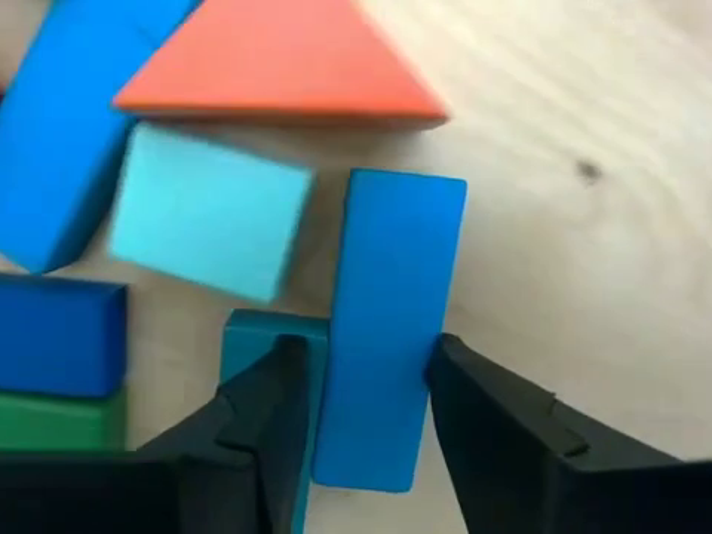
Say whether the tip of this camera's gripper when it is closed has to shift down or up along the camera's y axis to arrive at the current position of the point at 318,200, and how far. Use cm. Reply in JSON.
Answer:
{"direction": "up", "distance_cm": 3.3}

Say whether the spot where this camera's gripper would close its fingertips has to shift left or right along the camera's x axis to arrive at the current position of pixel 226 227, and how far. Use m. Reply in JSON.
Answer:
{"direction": "left", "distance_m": 0.028}

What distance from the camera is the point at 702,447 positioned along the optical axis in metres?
0.130

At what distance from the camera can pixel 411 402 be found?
0.100m

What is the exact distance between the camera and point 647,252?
4.54 inches

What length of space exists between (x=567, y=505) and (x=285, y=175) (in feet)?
0.210

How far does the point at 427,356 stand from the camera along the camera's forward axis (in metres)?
0.099

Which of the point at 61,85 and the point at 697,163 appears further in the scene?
the point at 697,163

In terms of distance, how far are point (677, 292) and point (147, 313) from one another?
4.87 inches

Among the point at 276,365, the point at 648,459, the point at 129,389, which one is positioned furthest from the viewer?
the point at 129,389

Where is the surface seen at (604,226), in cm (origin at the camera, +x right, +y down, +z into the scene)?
(5.6, -0.9, 11.3)

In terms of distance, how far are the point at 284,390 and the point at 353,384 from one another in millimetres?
25

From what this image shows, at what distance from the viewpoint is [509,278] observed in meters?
0.113

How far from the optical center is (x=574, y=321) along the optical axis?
0.117 metres

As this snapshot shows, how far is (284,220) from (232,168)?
0.013m

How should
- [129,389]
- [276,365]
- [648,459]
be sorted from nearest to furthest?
[648,459]
[276,365]
[129,389]

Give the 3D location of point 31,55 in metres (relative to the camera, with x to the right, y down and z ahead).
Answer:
(-0.061, -0.040, 0.087)

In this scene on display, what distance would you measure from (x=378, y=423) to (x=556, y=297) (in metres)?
0.052

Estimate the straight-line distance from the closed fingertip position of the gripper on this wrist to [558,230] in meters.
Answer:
0.050

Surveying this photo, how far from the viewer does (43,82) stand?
0.088 meters

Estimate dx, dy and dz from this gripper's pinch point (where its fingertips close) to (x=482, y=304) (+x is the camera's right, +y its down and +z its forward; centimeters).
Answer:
(2.5, -1.0, 0.4)

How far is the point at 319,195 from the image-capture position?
0.103m

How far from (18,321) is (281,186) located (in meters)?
0.061

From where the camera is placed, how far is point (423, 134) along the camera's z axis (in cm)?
10.2

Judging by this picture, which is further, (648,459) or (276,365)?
(276,365)

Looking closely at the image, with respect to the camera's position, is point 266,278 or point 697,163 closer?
point 266,278

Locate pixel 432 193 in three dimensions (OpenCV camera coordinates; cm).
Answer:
(1.4, -1.4, 9.2)
